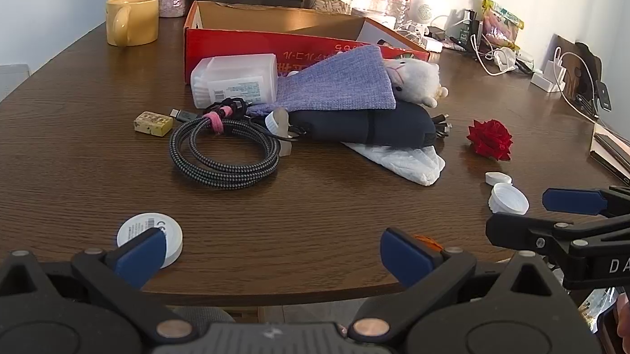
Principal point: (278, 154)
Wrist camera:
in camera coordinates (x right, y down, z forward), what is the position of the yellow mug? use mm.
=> [-234, -213, 491]
